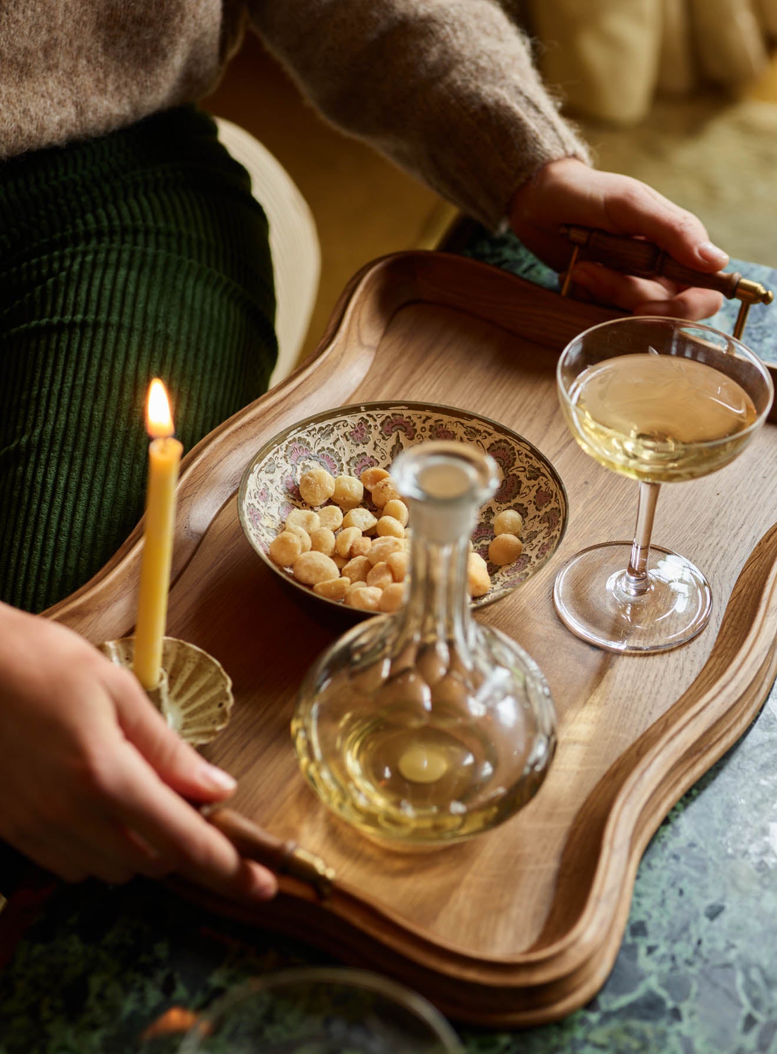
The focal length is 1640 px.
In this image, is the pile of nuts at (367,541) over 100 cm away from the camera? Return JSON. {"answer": false}
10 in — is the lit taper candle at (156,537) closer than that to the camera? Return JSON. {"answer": false}
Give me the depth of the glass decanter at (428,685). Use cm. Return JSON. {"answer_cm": 66.0}
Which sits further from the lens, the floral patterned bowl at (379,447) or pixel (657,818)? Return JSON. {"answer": "floral patterned bowl at (379,447)"}
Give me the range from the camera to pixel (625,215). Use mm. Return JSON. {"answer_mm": 910}
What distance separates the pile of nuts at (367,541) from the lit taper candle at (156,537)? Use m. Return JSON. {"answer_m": 0.178}
